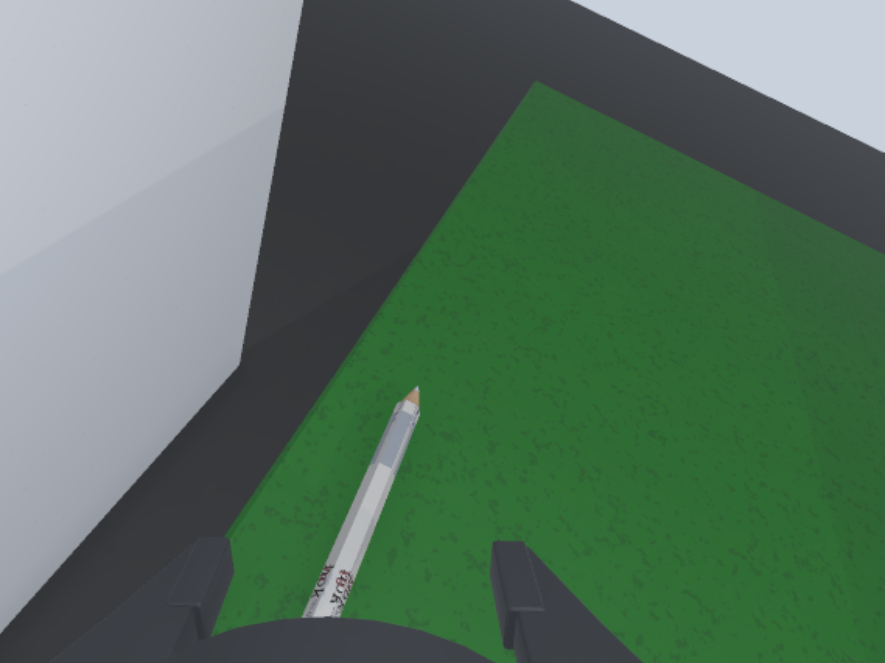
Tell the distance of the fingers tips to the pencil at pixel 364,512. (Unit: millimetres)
20 millimeters
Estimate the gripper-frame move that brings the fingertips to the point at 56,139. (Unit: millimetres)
Left: 201 millimeters; up: 92 millimeters; forward: 240 millimeters
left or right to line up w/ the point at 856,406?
Right
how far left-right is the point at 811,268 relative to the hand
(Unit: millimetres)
Right: 301 millimeters
